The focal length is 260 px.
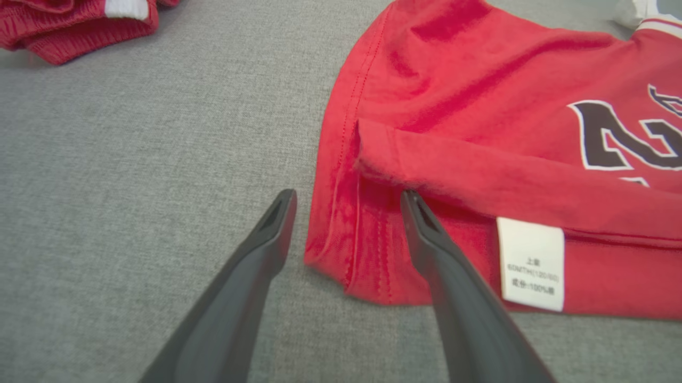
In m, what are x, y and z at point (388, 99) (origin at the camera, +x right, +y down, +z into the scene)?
(0.027, -0.048, 0.148)

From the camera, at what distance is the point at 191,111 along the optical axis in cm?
14.1

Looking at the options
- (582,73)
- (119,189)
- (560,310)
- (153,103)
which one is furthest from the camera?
(582,73)

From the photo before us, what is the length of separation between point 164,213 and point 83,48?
5.91 inches

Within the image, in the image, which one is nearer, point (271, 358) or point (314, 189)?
point (271, 358)

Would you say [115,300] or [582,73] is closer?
[115,300]

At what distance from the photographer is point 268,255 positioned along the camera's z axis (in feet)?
0.247

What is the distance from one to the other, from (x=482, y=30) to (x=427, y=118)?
0.094 metres

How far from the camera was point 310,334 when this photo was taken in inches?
3.76

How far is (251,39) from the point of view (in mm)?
181

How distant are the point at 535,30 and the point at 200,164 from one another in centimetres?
24.1

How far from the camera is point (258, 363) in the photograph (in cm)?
9.1

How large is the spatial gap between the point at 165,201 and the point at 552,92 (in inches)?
8.76

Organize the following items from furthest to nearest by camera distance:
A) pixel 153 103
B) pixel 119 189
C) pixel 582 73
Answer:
pixel 582 73, pixel 153 103, pixel 119 189

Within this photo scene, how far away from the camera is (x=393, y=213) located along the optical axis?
0.115 meters

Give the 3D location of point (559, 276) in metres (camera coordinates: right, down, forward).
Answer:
(0.082, 0.035, 0.094)

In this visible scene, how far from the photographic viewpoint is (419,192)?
0.344 feet

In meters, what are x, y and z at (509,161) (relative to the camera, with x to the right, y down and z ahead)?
(0.073, -0.009, 0.110)

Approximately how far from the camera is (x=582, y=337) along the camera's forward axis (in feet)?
0.318

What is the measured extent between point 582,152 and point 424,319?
12.5 cm

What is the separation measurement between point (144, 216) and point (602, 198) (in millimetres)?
200

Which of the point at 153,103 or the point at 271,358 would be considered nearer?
the point at 271,358

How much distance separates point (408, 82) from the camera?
155 millimetres
